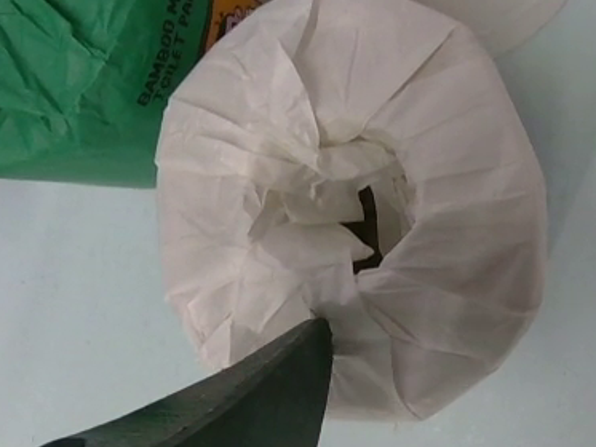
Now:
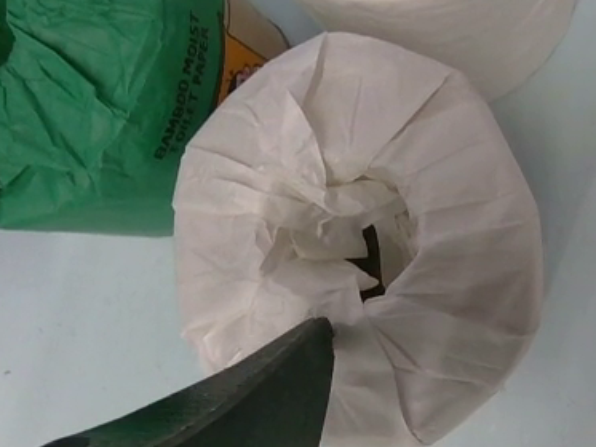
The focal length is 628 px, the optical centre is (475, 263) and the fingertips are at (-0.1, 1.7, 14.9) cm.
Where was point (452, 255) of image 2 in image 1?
[451, 227]
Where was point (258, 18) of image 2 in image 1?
out of view
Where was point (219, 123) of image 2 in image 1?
[204, 75]
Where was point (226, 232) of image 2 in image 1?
[211, 194]
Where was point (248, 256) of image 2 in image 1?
[235, 220]
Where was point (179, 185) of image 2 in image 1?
[162, 141]
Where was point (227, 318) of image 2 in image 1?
[214, 284]
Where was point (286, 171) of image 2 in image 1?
[276, 130]
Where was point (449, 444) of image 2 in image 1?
[442, 410]
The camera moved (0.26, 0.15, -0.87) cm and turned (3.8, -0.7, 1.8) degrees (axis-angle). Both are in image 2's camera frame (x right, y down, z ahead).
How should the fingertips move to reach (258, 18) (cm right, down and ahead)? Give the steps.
Same point in image 1: out of view, so can't triangulate
Depth ≈ 23.2 cm
Right of the camera ≈ -8.1 cm
Down from the camera ≈ -9.2 cm
From the fingertips = (right, down, depth) - fingertips = (-8.1, -9.2, 23.2) - (-0.1, 1.7, 14.9) = (-8.0, -10.9, 8.3) cm
Would closing now pinch that exact spot? no
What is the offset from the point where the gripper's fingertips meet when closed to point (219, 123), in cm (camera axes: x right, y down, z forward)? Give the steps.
Same point in image 1: (204, 75)
Lens distortion: small
Without the rotation = (204, 75) rotated by (-3.8, 0.7, -1.8) degrees = (213, 129)
Shift in x = 213 - 219 = -6 px, too small to triangulate
Depth ≈ 15.7 cm
Right of the camera = (x - centre x) · depth / focal length = (219 - 475) · 15.7 / 628 = -6.4 cm
Down from the camera = (y - centre y) · depth / focal length = (123 - 263) · 15.7 / 628 = -3.5 cm
From the fingertips = (right, down, depth) - fingertips = (-6.4, -3.5, 15.7) - (-0.1, 1.7, 14.9) = (-6.3, -5.2, 0.8) cm
Would closing now pinch that exact spot? no
